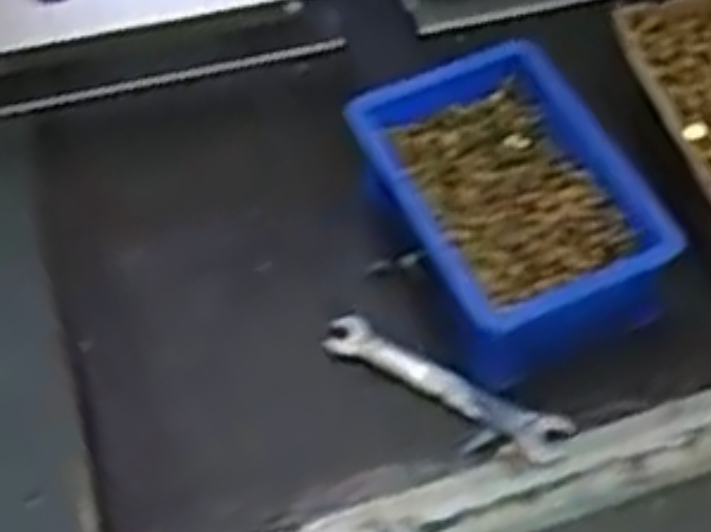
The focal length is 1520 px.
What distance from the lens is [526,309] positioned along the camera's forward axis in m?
0.643

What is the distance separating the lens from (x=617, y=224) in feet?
2.211

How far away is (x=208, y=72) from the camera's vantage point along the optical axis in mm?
787

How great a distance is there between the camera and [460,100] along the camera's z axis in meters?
0.727

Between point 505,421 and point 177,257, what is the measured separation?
0.179m

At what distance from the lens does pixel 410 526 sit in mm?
631

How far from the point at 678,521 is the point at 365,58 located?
1.001 ft

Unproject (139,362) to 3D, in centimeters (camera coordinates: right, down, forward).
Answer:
(-9.7, 4.3, 70.2)

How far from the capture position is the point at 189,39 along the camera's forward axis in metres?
0.778

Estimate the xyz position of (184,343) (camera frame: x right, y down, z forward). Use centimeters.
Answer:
(-7.7, 3.5, 70.4)

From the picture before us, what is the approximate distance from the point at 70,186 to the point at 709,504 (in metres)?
0.351

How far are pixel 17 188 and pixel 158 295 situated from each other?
0.107m

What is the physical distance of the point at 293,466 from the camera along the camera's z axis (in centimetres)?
65.5

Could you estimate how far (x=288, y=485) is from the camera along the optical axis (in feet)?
2.128

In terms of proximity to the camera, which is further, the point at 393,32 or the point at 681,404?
the point at 393,32

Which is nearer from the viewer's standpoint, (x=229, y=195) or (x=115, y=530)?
(x=115, y=530)

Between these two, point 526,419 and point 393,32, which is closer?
point 526,419

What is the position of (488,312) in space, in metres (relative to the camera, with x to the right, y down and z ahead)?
(0.057, 0.020, 0.647)

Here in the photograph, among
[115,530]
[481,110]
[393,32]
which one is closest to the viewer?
[115,530]

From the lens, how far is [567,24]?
2.675 ft

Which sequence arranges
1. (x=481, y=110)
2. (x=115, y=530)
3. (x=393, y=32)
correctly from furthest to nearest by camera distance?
(x=393, y=32) → (x=481, y=110) → (x=115, y=530)

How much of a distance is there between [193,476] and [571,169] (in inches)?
8.73

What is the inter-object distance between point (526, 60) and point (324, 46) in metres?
0.122
